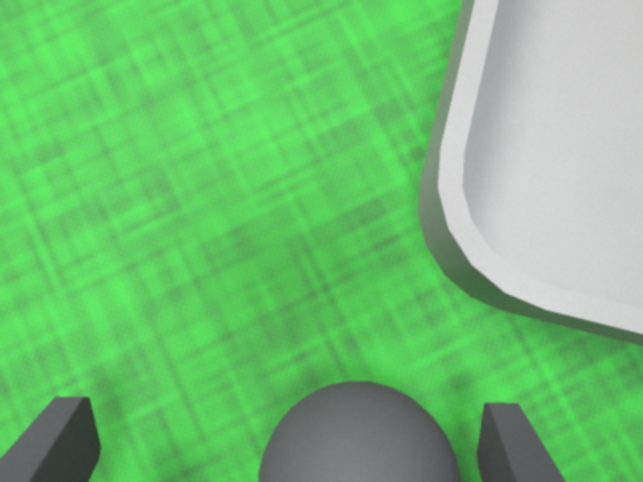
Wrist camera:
camera to point (364, 163) distance pls 14.0 centimeters
Compute the depth of point (637, 13) in camera coordinates. 14.1 centimeters
Range to point (127, 72)? 14.5 centimeters
How far does the camera sit from point (185, 127)? 14.2 centimeters
From the viewpoint of this shot, is point (44, 78) under 9 centimeters away? Answer yes or no. No
Quick one: depth of point (599, 196)? 13.5 centimeters
Distance of point (112, 131) from the lens? 14.3 centimeters
